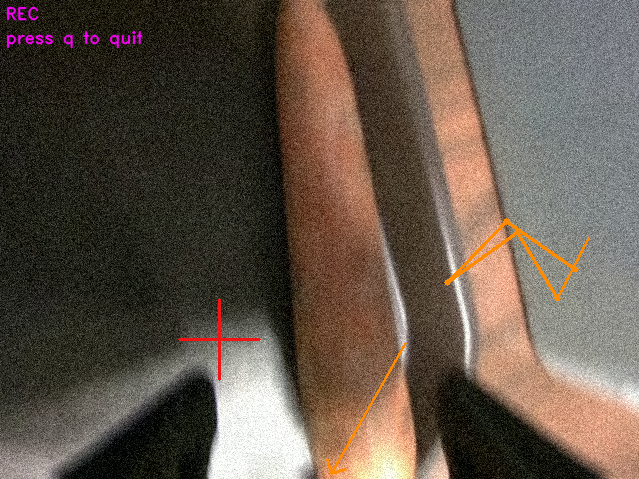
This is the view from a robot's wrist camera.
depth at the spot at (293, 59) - 9cm
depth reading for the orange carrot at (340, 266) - 10cm
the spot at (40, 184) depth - 9cm
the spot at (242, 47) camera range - 10cm
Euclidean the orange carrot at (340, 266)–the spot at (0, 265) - 7cm
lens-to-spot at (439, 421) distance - 9cm
